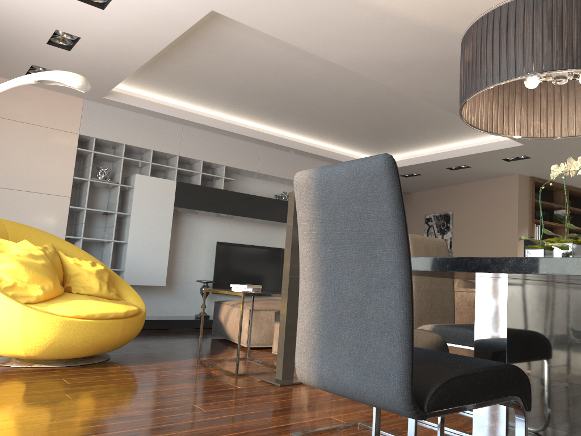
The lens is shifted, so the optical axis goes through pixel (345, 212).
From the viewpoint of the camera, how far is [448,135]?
21.9 feet

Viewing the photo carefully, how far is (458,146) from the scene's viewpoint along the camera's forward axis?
7.17 metres

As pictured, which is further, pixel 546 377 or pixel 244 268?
pixel 244 268

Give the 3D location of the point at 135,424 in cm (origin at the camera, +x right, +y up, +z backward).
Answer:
(-92, -93, -220)

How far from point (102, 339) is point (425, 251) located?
2.29 metres

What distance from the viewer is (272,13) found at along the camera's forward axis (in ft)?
11.4

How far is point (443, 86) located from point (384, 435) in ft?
10.7

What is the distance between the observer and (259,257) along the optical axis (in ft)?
23.4

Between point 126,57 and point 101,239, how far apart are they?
2.17 metres

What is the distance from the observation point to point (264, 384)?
10.4 ft

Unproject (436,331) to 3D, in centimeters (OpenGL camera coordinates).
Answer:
(46, -59, -249)

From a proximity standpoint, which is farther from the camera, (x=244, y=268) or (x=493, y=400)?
(x=244, y=268)

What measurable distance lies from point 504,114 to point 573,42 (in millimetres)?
495

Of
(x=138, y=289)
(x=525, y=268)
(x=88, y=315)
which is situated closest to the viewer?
(x=525, y=268)

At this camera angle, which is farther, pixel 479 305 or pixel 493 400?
pixel 479 305

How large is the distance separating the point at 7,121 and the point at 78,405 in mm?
3780

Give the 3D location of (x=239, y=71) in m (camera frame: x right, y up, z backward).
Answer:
(-1.06, 1.41, -4.99)

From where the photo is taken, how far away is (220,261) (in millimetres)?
6726

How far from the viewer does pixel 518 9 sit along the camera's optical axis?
1.77 meters

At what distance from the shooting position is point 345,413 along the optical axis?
8.54 feet

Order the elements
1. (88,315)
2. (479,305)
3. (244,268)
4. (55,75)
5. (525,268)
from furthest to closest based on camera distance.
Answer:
1. (244,268)
2. (88,315)
3. (55,75)
4. (479,305)
5. (525,268)

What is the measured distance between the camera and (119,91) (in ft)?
18.6

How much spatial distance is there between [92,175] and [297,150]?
2.67 metres
